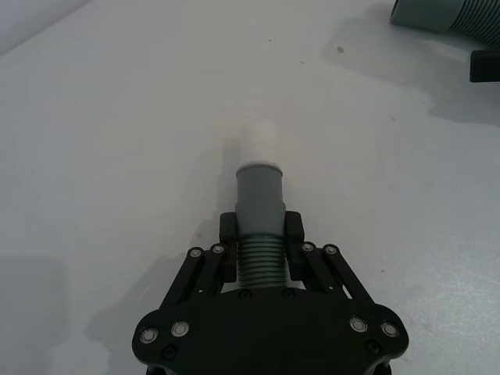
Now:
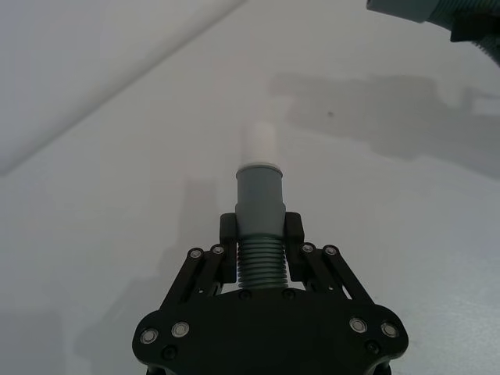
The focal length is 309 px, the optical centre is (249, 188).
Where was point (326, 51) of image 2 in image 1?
out of view
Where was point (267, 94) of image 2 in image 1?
[262, 33]
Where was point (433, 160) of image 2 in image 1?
[454, 117]
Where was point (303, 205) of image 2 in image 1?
[300, 162]
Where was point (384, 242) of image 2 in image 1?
[394, 209]
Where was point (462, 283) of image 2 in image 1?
[482, 259]
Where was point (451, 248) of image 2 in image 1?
[472, 218]
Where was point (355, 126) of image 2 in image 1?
[364, 74]
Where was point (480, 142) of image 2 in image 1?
out of view
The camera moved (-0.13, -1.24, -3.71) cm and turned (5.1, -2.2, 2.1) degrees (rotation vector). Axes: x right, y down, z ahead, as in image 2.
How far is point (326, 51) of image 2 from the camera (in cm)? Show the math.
Same point in image 1: out of view, so can't triangulate
Estimated depth ≈ 29.7 cm
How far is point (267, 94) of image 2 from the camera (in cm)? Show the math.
Same point in image 1: (262, 33)
Lens distortion: small
Corrected for the turn = (262, 33) rotated by (-5.1, 2.2, -2.1) degrees = (268, 65)
Disparity in y = 65 − 94 = -29 px
Pixels from centre = 65 − 188 = -123 px
Depth = (focal length × move down − pixels from centre × move ahead) / disparity = (309 × (-1.24) − (-123) × (-3.71)) / (-29) = (-383.16 − 456.33) / (-29) = -839.49 / (-29) = 28.9 cm
